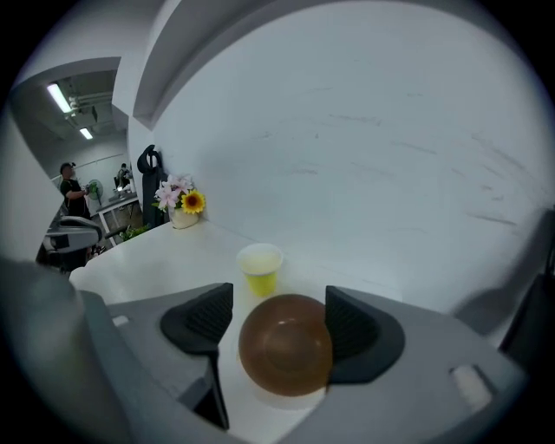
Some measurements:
the surface at 363,186 to the surface at 166,146 dist: 0.904 m.
the surface at 284,333 camera distance: 0.122 m.
the surface at 200,231 distance to camera: 0.422 m.
viewer distance to the surface at 363,138: 0.150 m.
